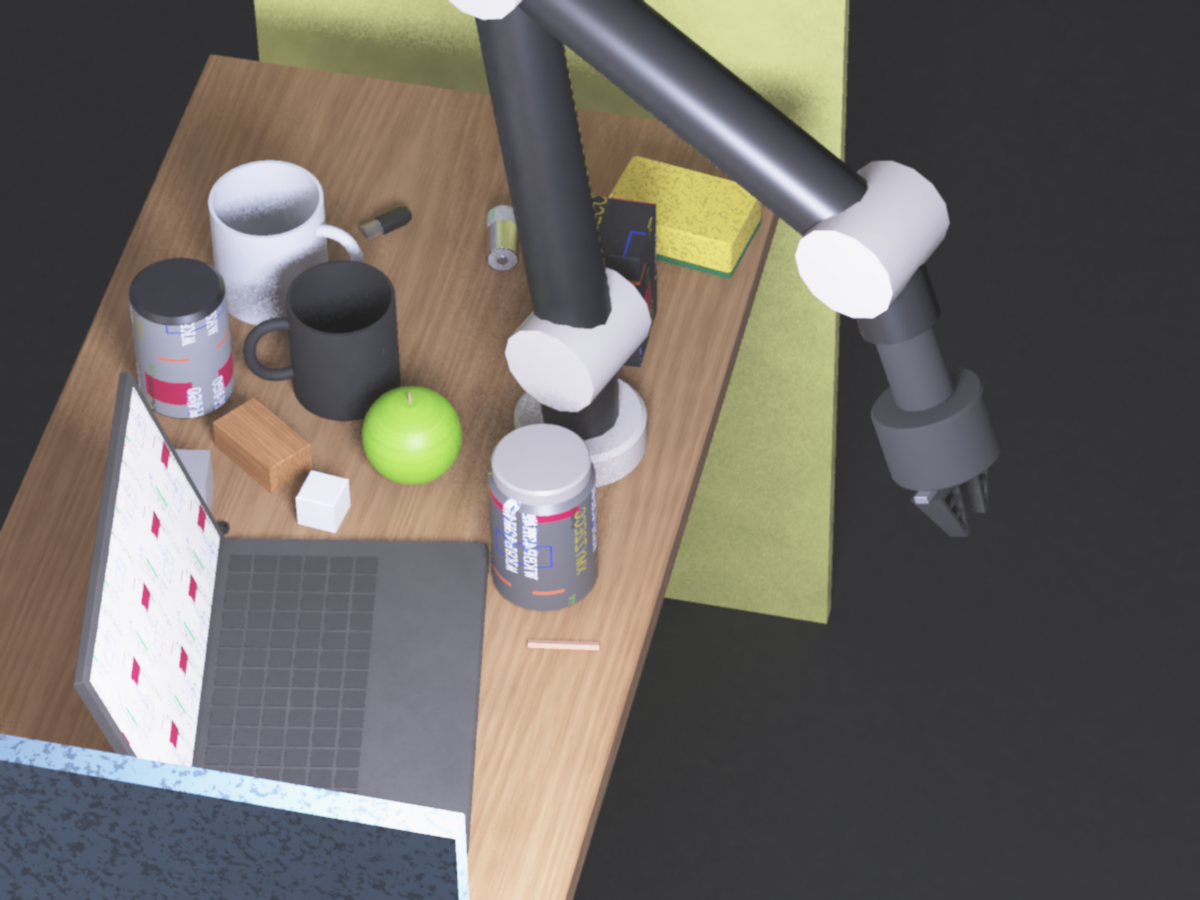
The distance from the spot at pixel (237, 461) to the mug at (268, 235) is 24 cm.
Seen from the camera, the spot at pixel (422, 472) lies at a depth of 364 cm.
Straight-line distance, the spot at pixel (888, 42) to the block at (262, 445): 167 cm.
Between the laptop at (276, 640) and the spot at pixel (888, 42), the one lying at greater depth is the spot at pixel (888, 42).
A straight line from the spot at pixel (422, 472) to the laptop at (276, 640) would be 19 cm long.
